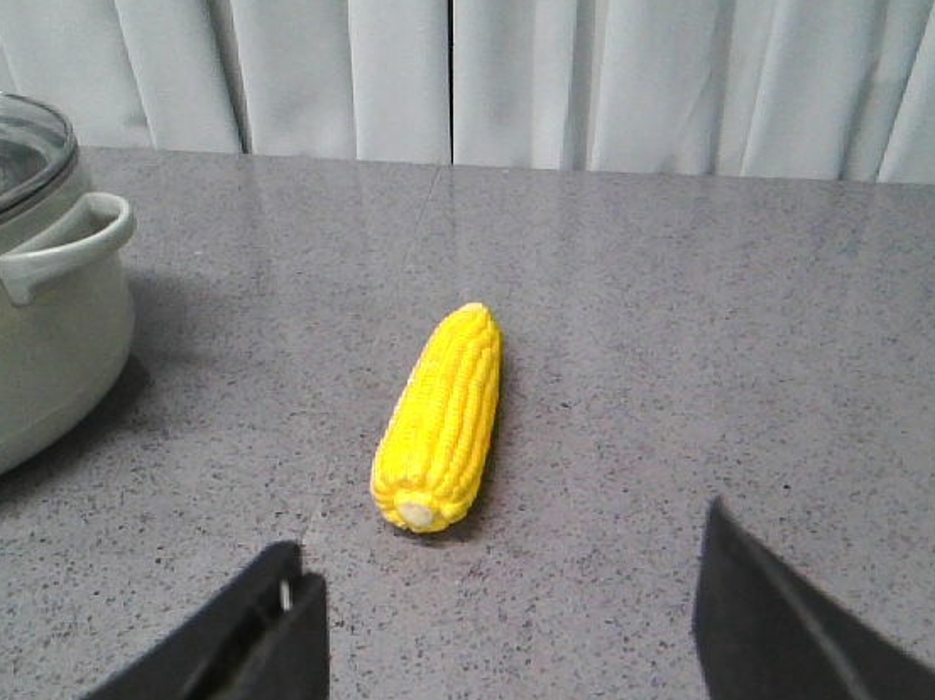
Is the pot at <43, 298> found to the left or right of the corn in this wrist-cam image?
Answer: left
Looking from the pot at <43, 298> in the image, is the corn up or down?
Answer: down
i'm wondering: would 10 centimetres forward take the fingertips past the pot at <43, 298>?
Answer: no
